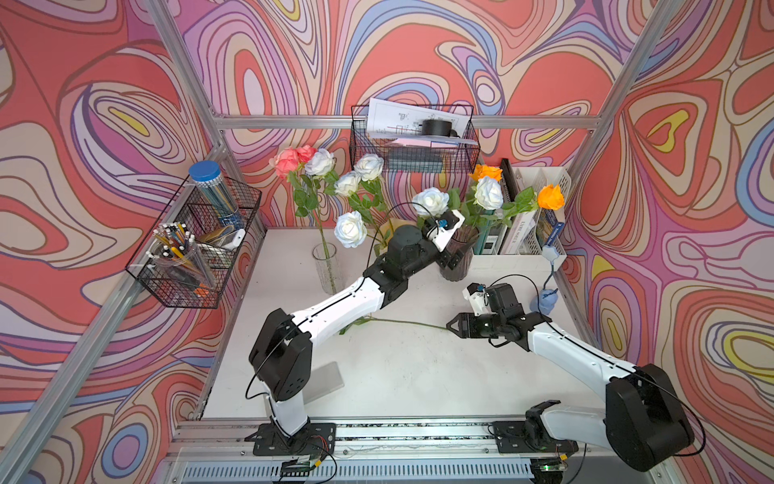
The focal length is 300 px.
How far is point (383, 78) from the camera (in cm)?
85.1
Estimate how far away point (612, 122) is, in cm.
89.4
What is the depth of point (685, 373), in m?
0.67
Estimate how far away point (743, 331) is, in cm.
54.8
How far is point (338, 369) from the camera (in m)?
0.86
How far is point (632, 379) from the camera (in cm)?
45.3
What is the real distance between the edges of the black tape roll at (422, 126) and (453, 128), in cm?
8.8
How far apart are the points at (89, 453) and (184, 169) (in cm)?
59.6
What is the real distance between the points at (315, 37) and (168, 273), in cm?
68.4
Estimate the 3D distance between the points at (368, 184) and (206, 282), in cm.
46.8
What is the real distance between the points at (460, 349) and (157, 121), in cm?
100.7
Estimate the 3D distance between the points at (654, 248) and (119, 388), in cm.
126.8
